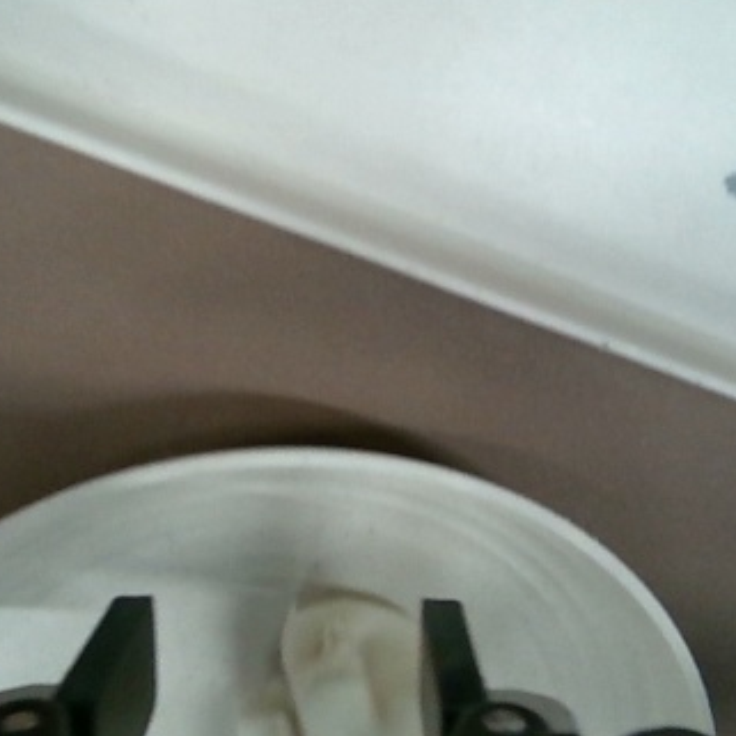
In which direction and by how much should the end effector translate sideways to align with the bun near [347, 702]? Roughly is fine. 1 cm to the right, more or less.
